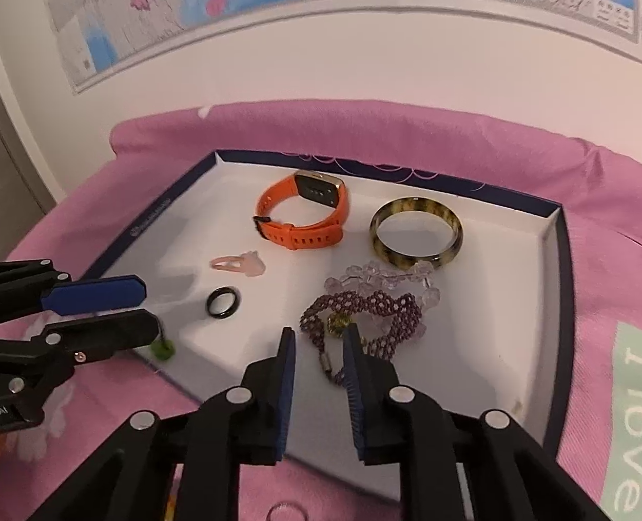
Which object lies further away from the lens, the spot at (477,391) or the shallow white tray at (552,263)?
The shallow white tray at (552,263)
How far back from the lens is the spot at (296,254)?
Approx. 207 mm
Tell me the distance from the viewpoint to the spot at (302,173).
Approx. 231 mm
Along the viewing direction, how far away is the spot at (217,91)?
Approx. 343 mm
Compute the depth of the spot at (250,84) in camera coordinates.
Approx. 318 mm
